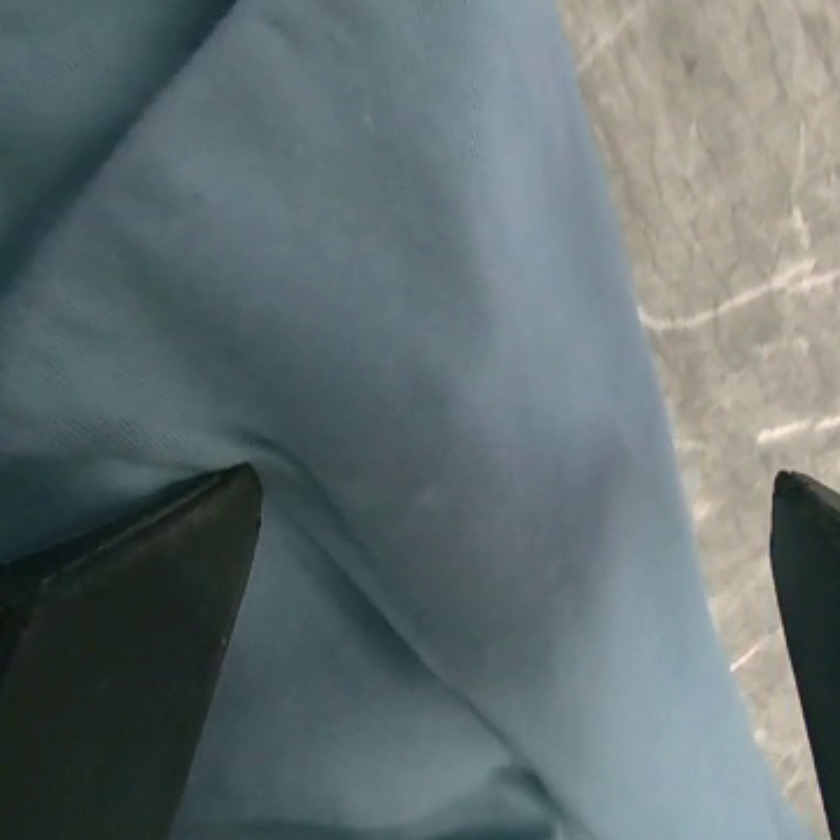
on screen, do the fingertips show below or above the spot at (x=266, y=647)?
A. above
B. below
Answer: A
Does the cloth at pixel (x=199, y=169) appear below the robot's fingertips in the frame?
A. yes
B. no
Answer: B
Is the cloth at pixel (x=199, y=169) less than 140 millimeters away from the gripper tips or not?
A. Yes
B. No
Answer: A
